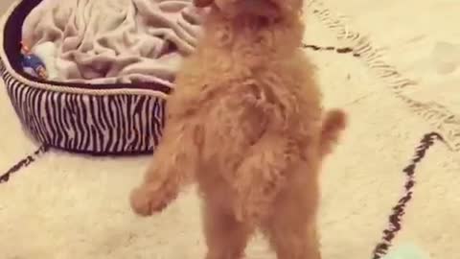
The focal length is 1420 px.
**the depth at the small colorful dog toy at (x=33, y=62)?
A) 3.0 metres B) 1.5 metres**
A

